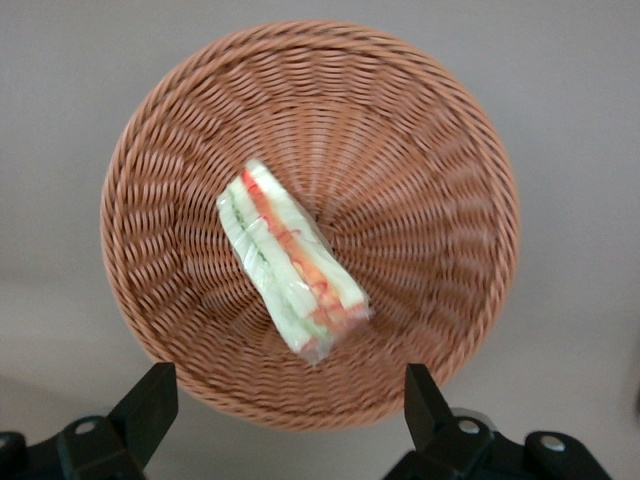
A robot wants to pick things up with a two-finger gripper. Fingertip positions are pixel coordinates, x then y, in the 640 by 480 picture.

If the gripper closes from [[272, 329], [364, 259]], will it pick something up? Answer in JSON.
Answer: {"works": true}

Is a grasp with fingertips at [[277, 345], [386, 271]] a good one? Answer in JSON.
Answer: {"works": true}

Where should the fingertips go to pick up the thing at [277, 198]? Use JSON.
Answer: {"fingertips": [[265, 337], [368, 245]]}

